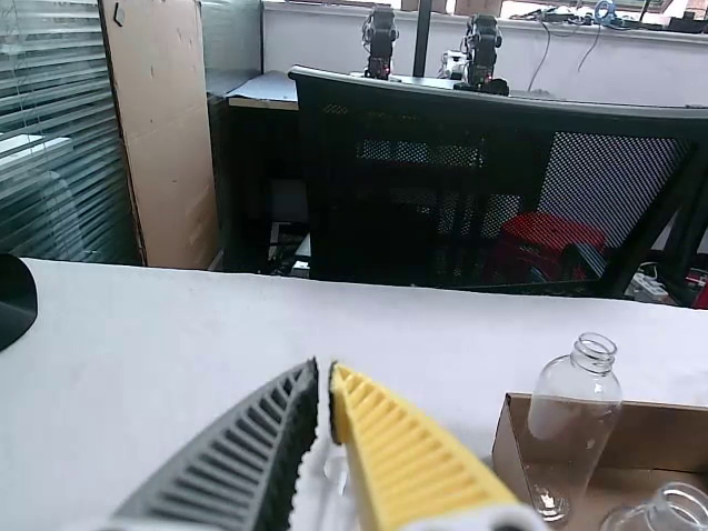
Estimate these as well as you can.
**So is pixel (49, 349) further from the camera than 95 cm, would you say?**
no

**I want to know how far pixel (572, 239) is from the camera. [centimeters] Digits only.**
75.6

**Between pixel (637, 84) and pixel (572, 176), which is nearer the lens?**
pixel (572, 176)

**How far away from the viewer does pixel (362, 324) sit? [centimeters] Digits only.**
50.6

